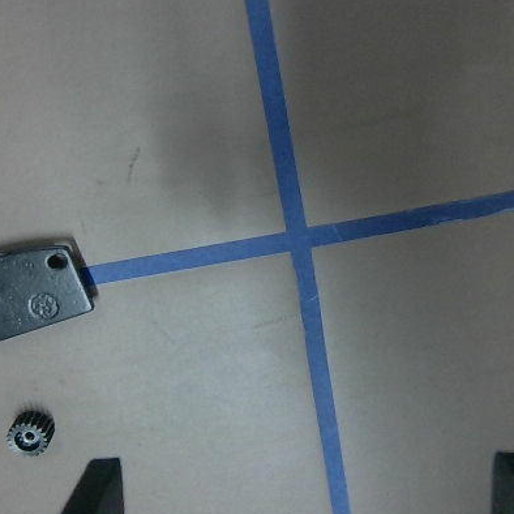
distance gripper fingertips→the small black bearing gear near (31, 431)?
a: 20.2 centimetres b: 31.3 centimetres
=> a: 20.2 centimetres
